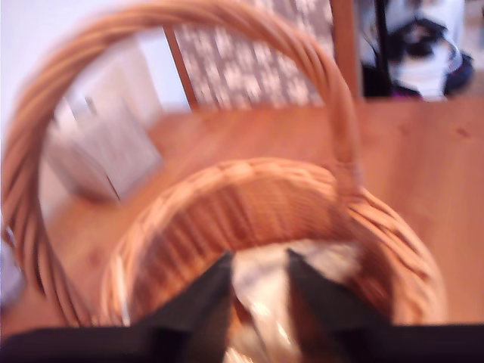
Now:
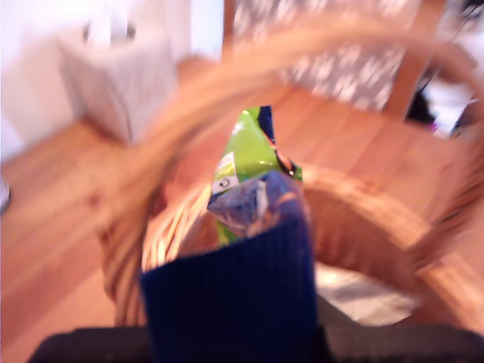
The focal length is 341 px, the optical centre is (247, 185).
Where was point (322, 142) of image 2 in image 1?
[288, 145]
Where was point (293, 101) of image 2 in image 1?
[257, 119]
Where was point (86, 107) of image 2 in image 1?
[76, 182]
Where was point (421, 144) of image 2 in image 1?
[379, 117]
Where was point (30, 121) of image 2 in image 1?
hidden
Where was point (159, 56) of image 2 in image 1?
[120, 117]
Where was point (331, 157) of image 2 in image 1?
[298, 155]
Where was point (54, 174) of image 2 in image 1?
[57, 247]
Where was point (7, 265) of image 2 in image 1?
hidden
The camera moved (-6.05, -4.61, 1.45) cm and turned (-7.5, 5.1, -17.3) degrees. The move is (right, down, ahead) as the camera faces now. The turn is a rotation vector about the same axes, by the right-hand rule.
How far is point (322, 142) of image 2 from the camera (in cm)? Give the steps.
Match in image 1: (288, 145)
Lens distortion: small
Corrected for the turn = (288, 145) rotated by (7.5, -5.1, 17.3) degrees = (275, 110)
Disparity in x = 275 - 322 = -47 px
Pixels from centre = 275 - 247 = 28 px
Depth = (focal length * move right - pixels from centre * move ahead) / disparity = (341 * (-6.05) - 28 * 1.45) / (-47) = (-2063.05 - 40.6) / (-47) = -2103.65 / (-47) = 44.8 cm
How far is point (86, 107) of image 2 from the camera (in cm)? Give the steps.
Match in image 1: (76, 182)
Lens distortion: small
Corrected for the turn = (76, 182) rotated by (7.5, -5.1, 17.3) degrees = (49, 77)
Disparity in x = 49 - 86 = -37 px
Pixels from centre = 49 - 247 = -198 px
Depth = (focal length * move right - pixels from centre * move ahead) / disparity = (341 * (-6.05) - (-198) * 1.45) / (-37) = (-2063.05 - (-287.1)) / (-37) = -1775.95 / (-37) = 48.0 cm
